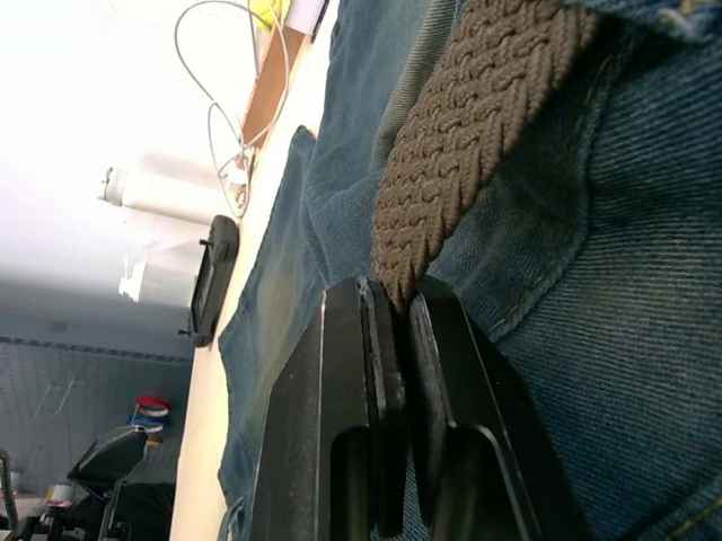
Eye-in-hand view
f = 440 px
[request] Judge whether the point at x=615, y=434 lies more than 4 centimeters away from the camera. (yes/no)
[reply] Yes
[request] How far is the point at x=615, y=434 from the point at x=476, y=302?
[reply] About 4.2 centimeters.
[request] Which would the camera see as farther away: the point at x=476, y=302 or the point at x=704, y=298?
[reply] The point at x=476, y=302 lies farther out.
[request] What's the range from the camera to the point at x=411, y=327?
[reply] Looks like 7.3 centimeters.
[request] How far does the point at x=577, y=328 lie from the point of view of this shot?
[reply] Somewhere near 8.3 centimeters.
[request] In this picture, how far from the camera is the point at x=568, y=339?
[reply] Estimated at 8.4 centimeters.
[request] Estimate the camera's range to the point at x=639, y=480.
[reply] Roughly 6.8 centimeters.
